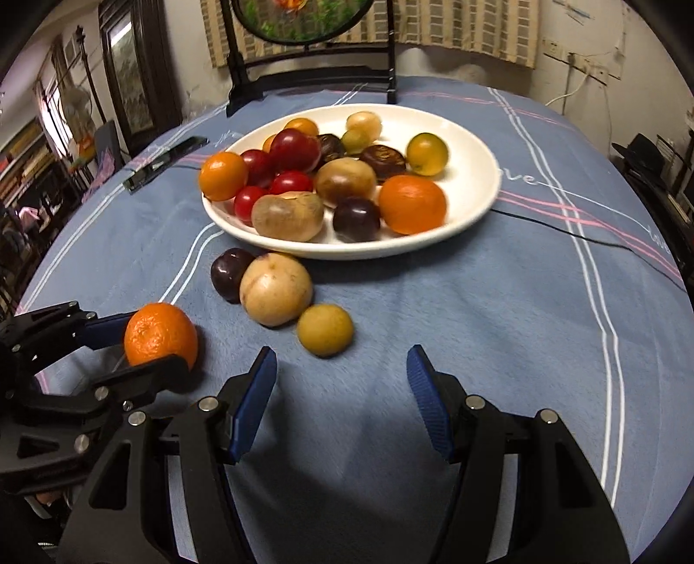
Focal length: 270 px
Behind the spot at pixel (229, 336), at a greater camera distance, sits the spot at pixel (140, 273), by 41 millimetres.
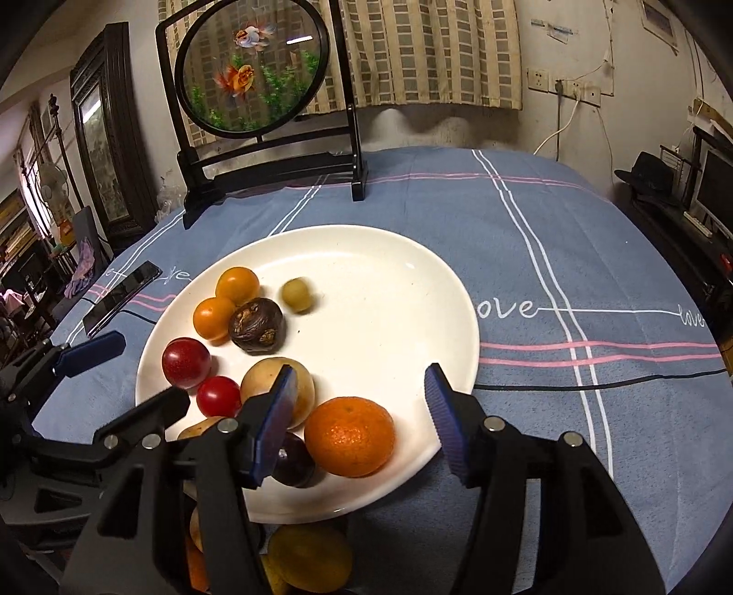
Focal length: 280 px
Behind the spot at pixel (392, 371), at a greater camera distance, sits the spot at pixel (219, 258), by 152 millimetres.
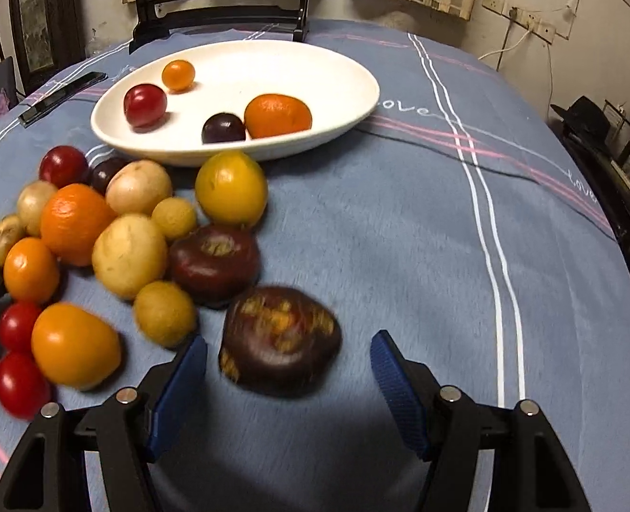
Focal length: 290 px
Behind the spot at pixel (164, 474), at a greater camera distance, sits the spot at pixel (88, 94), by 191 millimetres.
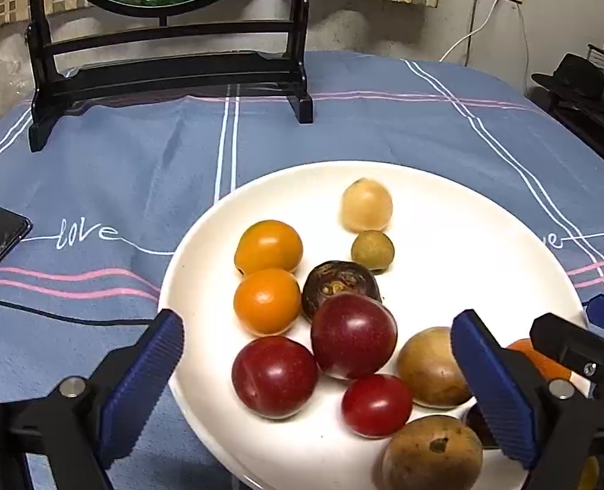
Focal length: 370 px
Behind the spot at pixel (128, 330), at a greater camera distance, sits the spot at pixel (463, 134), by 203 millimetres.
